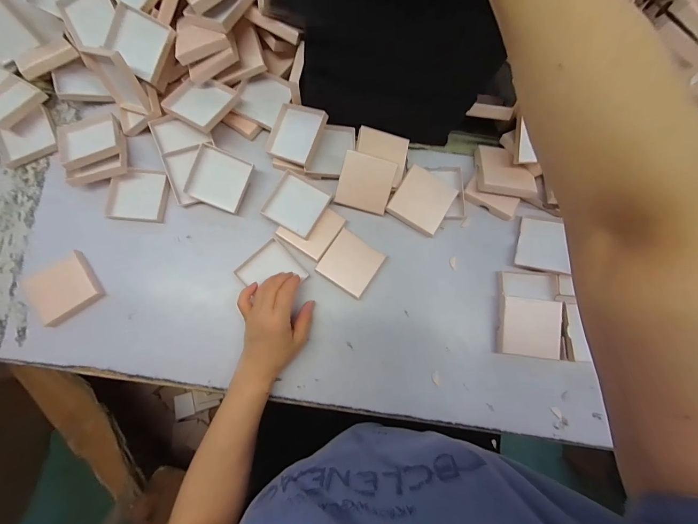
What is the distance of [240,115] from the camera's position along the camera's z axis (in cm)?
44.5

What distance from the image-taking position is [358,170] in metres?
0.424

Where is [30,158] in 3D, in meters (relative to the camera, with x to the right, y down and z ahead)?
(-0.473, -0.154, 0.449)

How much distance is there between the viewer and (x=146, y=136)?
0.464 metres

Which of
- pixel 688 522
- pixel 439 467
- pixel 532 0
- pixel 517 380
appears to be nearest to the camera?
pixel 688 522

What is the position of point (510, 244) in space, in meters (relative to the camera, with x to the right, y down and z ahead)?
(0.235, -0.026, 0.442)

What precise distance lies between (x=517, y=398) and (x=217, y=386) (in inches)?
15.71

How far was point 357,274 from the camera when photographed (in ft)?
1.392

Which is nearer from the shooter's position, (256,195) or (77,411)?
(256,195)

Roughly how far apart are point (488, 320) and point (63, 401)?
2.925 ft

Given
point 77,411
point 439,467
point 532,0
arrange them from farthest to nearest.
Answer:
point 77,411 > point 439,467 > point 532,0

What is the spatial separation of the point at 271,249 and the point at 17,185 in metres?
0.383

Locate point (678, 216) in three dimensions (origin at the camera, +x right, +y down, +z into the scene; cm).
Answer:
(15.4, -2.1, 14.2)

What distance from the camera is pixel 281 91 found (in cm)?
44.5

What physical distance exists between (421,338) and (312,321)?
155mm

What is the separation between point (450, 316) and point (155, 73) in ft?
1.712

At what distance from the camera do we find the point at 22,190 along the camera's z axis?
17.22 inches

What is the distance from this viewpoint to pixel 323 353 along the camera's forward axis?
0.412 metres

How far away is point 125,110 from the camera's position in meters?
0.452

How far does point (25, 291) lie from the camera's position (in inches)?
16.24

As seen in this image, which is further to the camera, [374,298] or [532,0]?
[374,298]

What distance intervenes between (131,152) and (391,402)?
529mm

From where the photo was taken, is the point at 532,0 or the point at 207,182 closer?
the point at 532,0
